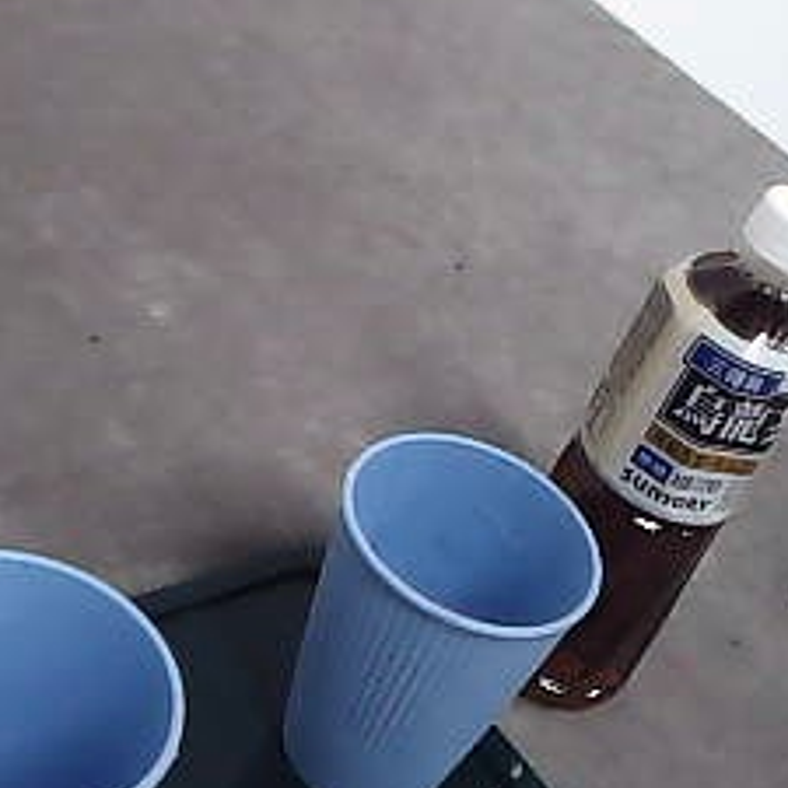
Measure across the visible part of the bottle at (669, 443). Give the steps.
Actual span ≈ 5.9 cm
Edges: (596, 397), (744, 491)
Span in the image = √((744 - 596)² + (491 - 397)²) = 175 px
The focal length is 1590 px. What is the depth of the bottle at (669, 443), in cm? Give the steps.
Distance = focal length · actual span / span in the image = 1590 · 5.9 / 175 = 53.6 cm
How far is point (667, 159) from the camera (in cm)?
103.5
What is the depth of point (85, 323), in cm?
68.3
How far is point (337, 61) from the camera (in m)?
0.970
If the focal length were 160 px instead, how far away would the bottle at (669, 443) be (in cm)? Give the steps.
Distance = focal length · actual span / span in the image = 160 · 5.9 / 175 = 5.4 cm
